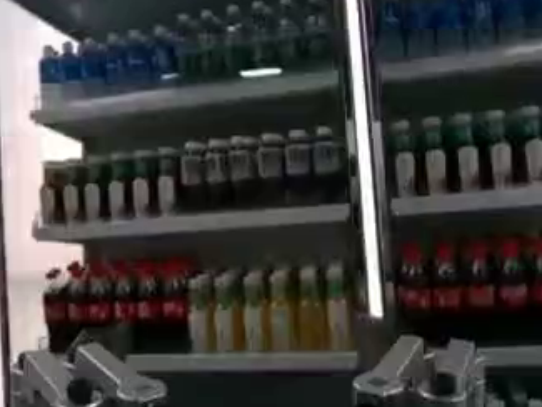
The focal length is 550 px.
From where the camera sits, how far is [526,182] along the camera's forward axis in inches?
53.70

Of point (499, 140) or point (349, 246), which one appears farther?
point (349, 246)

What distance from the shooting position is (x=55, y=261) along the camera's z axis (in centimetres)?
219.5

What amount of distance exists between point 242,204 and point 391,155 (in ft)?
1.376

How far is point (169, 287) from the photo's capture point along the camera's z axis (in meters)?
1.466

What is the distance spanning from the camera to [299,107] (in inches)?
64.23

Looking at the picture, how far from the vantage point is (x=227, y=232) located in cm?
176.4

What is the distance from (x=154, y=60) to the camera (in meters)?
1.577

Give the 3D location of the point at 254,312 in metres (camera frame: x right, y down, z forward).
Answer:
(-0.045, 0.279, 1.411)

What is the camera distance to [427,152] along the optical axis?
4.544ft

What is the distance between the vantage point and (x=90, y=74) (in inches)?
63.32

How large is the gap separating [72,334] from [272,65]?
36.57 inches

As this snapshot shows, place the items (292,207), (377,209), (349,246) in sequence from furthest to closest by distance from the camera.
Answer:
(349,246)
(292,207)
(377,209)

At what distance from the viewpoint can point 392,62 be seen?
1422 millimetres

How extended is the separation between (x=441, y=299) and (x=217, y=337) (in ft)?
1.839

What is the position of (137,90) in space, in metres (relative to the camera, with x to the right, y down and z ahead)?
(-0.392, -0.328, 1.598)

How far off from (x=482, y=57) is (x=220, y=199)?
739 millimetres

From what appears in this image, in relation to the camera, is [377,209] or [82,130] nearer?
[377,209]

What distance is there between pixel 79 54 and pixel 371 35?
2.821ft

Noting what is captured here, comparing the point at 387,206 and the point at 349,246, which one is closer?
the point at 387,206

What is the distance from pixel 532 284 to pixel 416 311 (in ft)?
0.874

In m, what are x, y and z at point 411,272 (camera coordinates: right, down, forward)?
(0.334, 0.167, 1.354)

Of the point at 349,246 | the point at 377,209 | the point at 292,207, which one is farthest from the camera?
the point at 349,246
